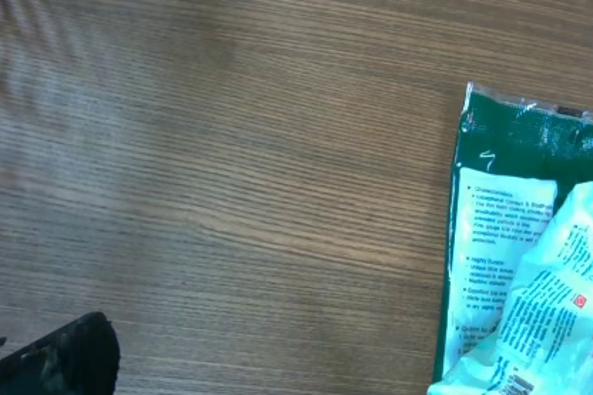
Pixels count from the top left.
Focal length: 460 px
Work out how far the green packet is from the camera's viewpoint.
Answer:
0.249 metres
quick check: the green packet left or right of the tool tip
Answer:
right
